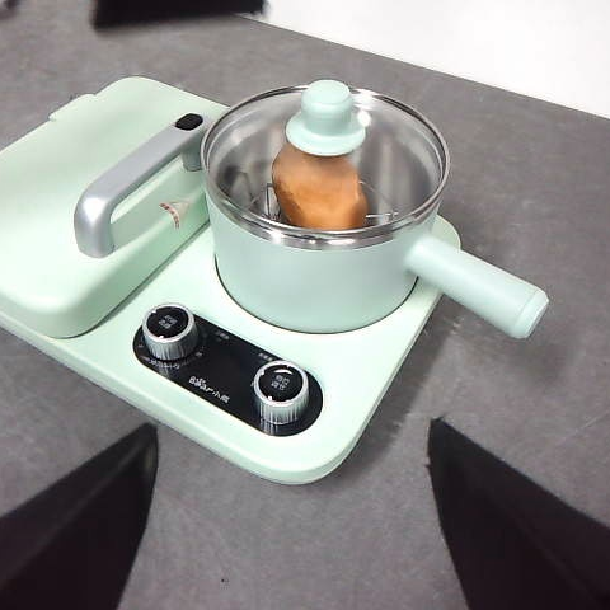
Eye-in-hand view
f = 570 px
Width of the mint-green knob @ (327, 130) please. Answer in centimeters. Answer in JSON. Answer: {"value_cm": 3.8}
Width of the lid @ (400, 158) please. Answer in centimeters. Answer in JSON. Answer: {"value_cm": 9.6}
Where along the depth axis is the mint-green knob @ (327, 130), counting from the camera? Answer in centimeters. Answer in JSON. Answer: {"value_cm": 33.1}
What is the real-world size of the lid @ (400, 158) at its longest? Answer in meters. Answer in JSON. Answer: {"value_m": 0.154}
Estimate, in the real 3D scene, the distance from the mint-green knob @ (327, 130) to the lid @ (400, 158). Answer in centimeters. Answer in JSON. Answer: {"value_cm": 8.7}
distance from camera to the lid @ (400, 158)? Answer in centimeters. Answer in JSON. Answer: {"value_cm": 39.8}
